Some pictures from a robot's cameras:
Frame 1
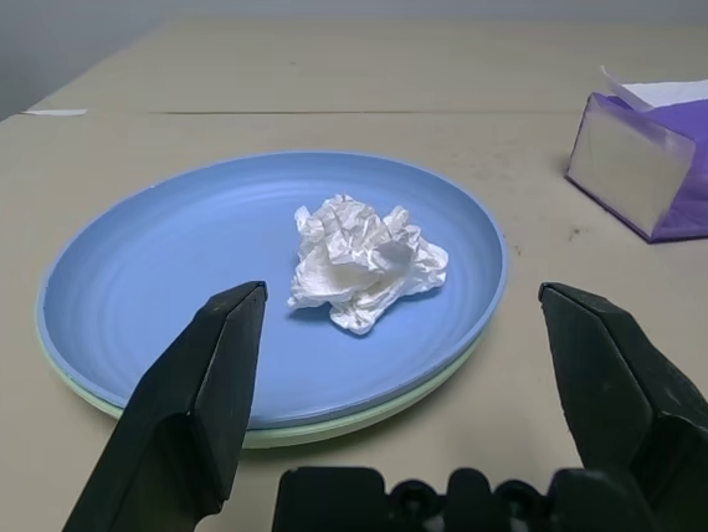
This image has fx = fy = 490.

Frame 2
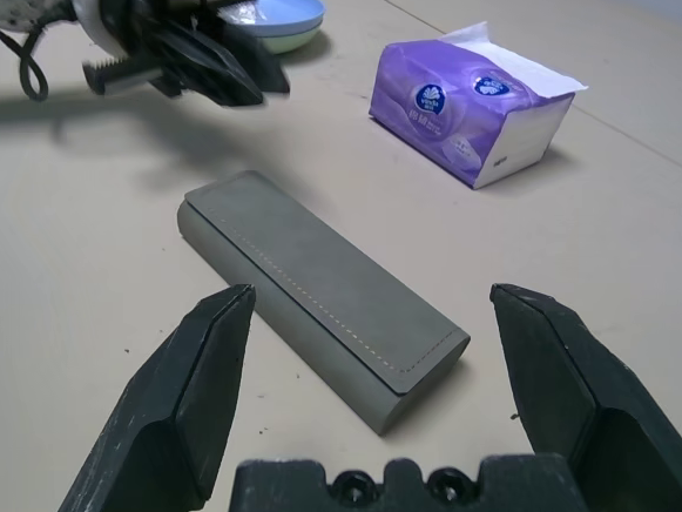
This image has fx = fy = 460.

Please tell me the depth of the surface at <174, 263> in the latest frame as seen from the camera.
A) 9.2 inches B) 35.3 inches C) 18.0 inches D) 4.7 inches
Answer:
A) 9.2 inches
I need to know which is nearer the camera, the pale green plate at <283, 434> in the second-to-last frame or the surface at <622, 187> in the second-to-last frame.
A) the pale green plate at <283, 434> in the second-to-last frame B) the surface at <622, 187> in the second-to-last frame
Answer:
A) the pale green plate at <283, 434> in the second-to-last frame
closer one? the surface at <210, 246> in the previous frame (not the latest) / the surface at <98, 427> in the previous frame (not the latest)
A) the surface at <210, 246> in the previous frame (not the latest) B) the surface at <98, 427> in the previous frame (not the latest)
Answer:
B) the surface at <98, 427> in the previous frame (not the latest)
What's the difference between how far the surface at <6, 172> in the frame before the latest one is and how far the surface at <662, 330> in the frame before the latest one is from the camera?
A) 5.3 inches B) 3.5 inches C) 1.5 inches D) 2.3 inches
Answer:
A) 5.3 inches
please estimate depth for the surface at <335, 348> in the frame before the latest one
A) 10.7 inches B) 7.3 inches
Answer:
B) 7.3 inches
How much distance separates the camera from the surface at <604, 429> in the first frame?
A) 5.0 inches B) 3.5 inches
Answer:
B) 3.5 inches
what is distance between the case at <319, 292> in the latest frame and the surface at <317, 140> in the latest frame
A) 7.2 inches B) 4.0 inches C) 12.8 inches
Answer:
A) 7.2 inches
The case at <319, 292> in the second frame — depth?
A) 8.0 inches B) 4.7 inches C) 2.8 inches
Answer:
A) 8.0 inches
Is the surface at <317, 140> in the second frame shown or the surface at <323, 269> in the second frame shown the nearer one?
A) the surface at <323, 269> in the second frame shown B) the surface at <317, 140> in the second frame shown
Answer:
A) the surface at <323, 269> in the second frame shown
